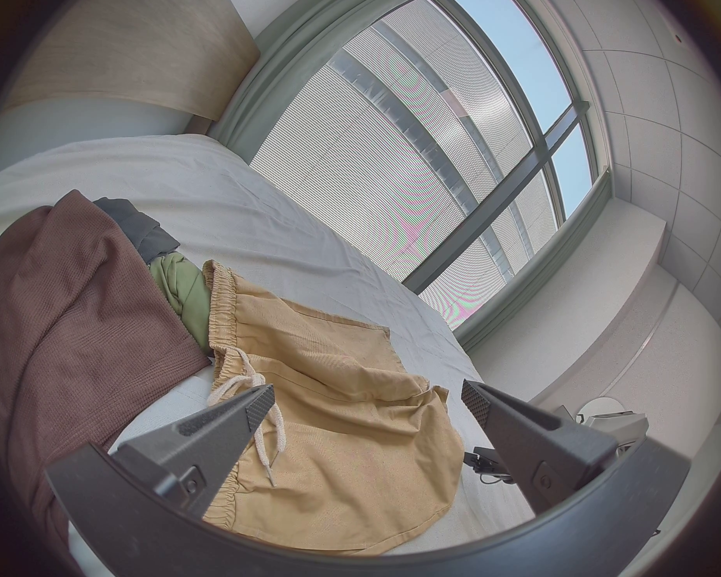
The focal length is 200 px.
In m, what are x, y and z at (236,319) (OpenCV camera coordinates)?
(-0.137, 0.034, 0.200)

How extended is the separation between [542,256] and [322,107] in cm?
205.9

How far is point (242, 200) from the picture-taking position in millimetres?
515

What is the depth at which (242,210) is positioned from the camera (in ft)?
1.550

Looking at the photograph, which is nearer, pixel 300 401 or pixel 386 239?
pixel 300 401

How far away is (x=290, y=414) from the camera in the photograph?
0.647ft

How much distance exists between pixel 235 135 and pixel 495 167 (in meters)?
1.657

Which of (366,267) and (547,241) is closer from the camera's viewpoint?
(366,267)

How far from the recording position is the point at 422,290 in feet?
4.889

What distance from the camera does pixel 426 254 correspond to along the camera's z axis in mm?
1462

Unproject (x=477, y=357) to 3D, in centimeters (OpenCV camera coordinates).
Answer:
(119.1, 70.8, 180.9)

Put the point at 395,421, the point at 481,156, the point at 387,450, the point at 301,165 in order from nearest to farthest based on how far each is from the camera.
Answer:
the point at 387,450, the point at 395,421, the point at 301,165, the point at 481,156

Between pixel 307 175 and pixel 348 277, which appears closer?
pixel 348 277

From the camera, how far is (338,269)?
0.675 metres

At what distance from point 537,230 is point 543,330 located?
0.936 m

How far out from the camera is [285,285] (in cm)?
39.7

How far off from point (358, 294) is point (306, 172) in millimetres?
780

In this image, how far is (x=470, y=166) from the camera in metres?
1.132

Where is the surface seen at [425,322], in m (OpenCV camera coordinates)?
(0.343, 0.180, 1.033)

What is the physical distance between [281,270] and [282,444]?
0.342 metres

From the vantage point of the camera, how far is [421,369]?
0.575 m

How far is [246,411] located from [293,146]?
1.179m

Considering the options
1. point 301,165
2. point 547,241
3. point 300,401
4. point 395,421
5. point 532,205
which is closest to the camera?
point 300,401
